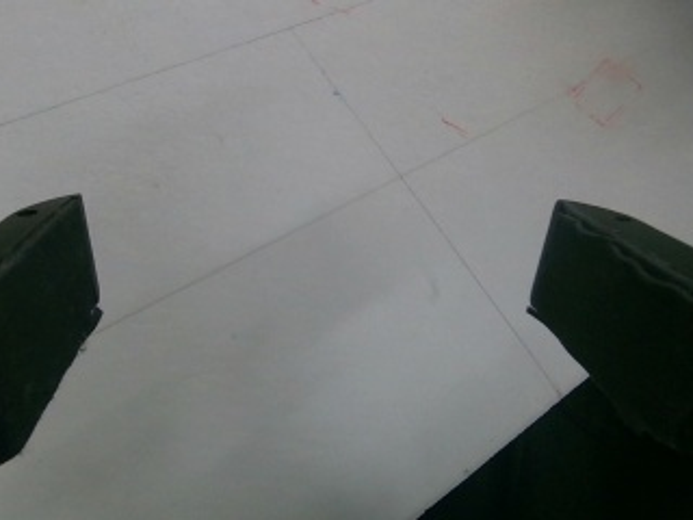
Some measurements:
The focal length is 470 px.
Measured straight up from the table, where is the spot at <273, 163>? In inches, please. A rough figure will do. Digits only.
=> 0
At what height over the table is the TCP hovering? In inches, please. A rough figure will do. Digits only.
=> 3
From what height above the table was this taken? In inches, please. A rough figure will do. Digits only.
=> 7
